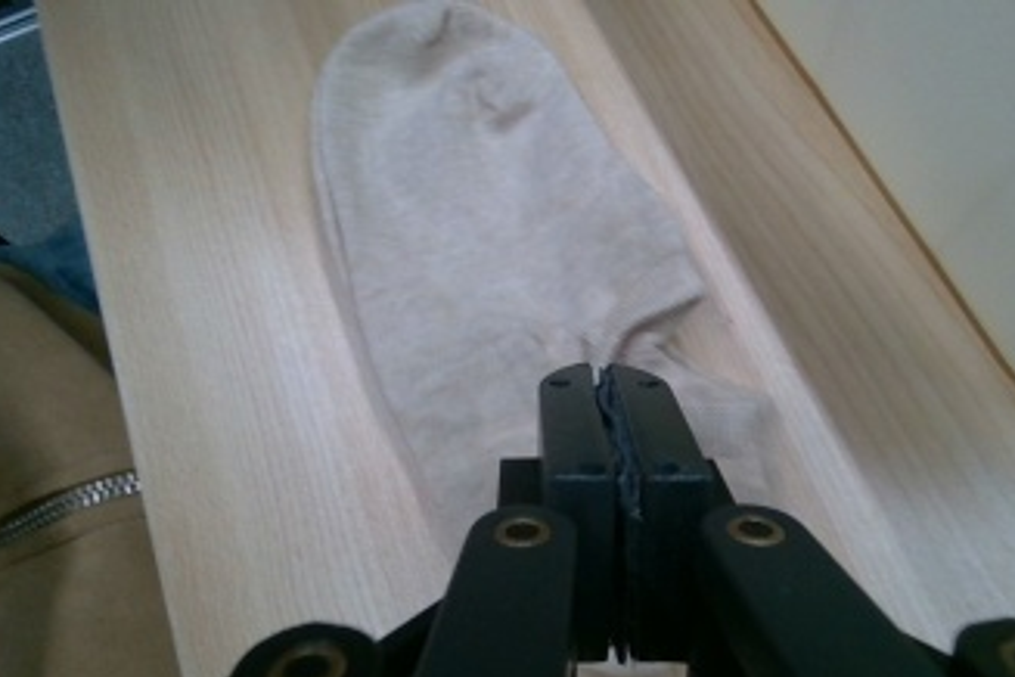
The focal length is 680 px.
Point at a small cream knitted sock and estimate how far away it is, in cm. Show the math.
Pixel: (507, 240)
Endpoints: (351, 307), (649, 191)
Size in the image = √((649 − 351)² + (307 − 191)²) = 320 px
True size ≈ 8.0 cm
Distance = focal length × true size / size in the image = 680 × 8.0 / 320 = 17.0 cm
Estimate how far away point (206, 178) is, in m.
0.204
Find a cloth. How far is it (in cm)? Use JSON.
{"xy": [29, 644], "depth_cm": 17.7}
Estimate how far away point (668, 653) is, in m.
0.071
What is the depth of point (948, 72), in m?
0.135
